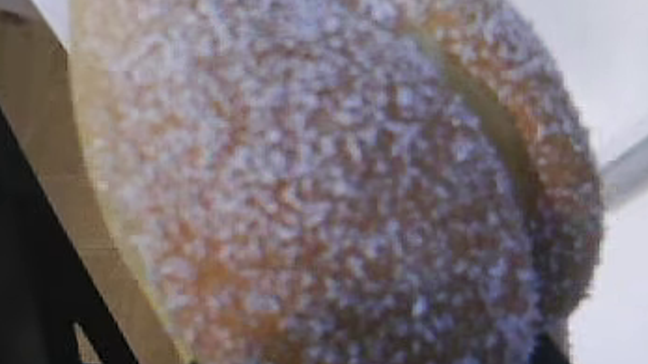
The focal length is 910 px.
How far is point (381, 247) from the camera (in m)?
0.085
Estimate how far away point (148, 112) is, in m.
0.089
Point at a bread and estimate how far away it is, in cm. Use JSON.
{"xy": [337, 148], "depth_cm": 8.5}
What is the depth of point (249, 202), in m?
0.085
